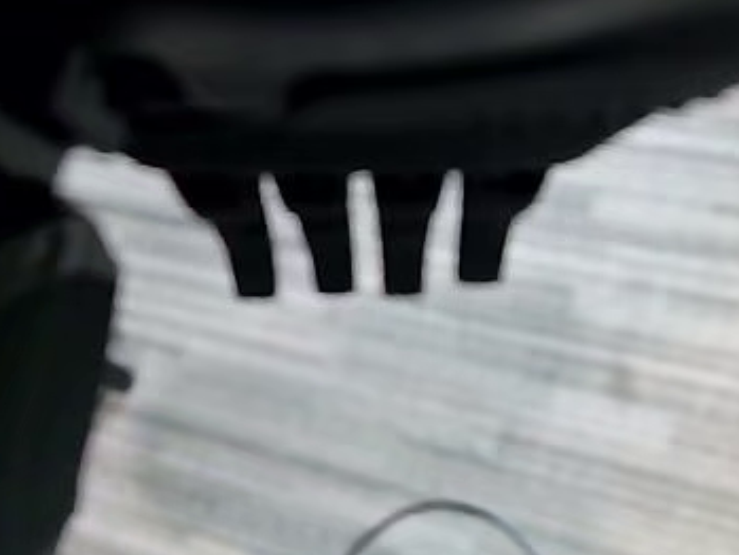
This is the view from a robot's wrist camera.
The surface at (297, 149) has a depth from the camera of 6.9 centimeters.
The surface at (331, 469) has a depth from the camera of 58.7 centimeters.
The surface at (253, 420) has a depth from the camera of 62.1 centimeters.
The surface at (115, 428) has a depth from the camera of 65.1 centimeters.
